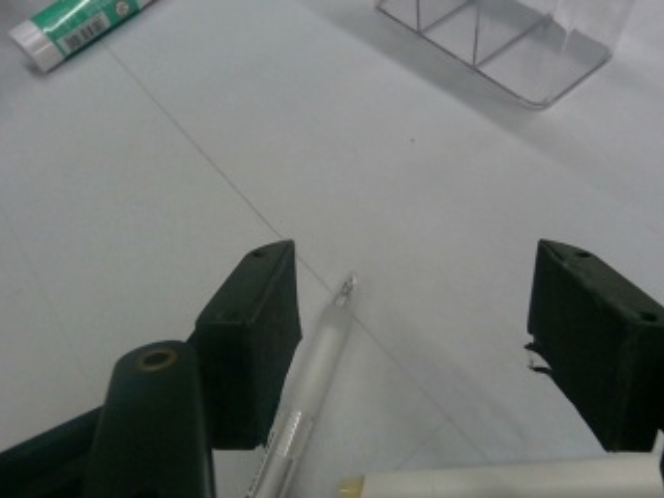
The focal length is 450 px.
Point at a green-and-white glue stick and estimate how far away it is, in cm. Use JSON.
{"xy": [73, 21], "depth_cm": 26.3}
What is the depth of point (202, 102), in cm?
24.3
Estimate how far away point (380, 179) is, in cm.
20.5
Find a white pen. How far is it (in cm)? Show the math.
Location: (297, 413)
Opposite edges: (294, 383), (325, 395)
Apparent size = √((325 − 294)² + (395 − 383)²) = 33 px
Actual size ≈ 1.2 cm
Depth = focal length × actual size ÷ apparent size = 450 × 1.2 ÷ 33 = 16.4 cm
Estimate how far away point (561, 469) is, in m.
0.142
